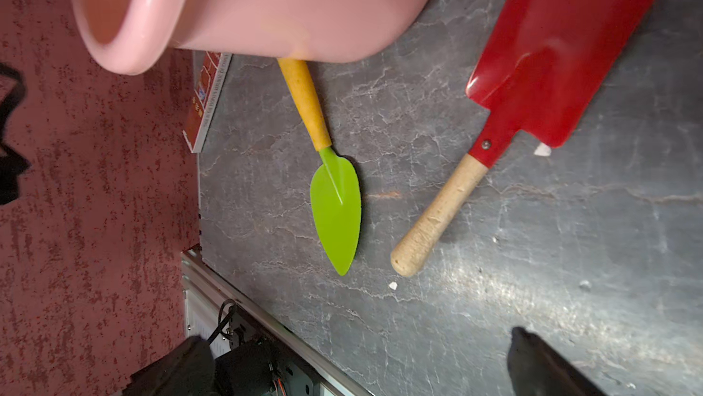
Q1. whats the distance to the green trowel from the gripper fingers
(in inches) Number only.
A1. 8.7

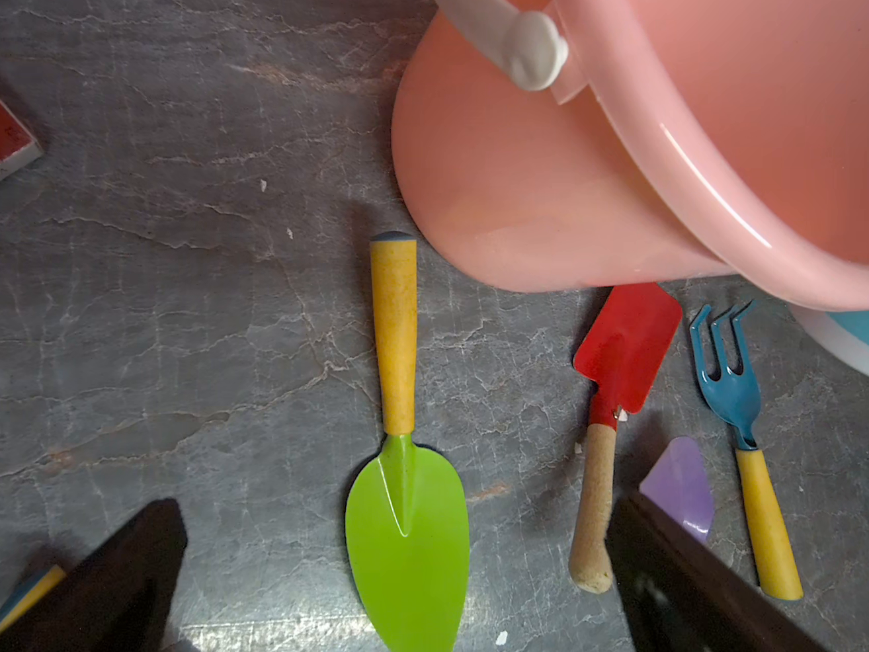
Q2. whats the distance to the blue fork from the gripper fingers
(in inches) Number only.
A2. 15.5

